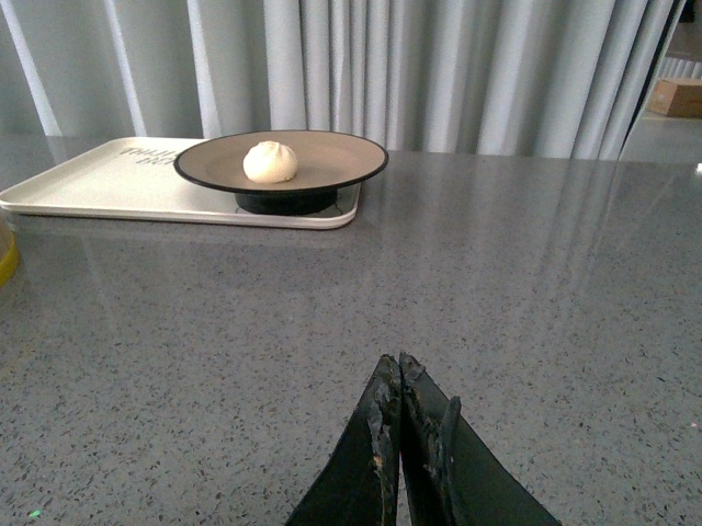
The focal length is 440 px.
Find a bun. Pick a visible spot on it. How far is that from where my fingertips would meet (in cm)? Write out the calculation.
Where the fingertips would meet: pixel (385, 366), depth ≈ 10.0 cm
Bun: pixel (270, 161), depth ≈ 46.7 cm
Ahead = object depth − fingertip depth = 46.7 − 10.0 = 36.7 cm
Right of the fingertips ≈ -9.5 cm
Down from the fingertips ≈ -13.7 cm
Distance = √(ahead² + right² + down²) = √(36.7² + (-9.5)² + (-13.7)²) = 40.3 cm
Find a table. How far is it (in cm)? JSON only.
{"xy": [527, 329], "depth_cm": 30.1}
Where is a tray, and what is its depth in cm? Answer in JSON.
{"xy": [88, 181], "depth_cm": 54.9}
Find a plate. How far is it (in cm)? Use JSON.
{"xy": [329, 153], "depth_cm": 54.2}
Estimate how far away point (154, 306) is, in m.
0.318
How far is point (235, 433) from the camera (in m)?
0.220
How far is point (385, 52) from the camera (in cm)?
61.9
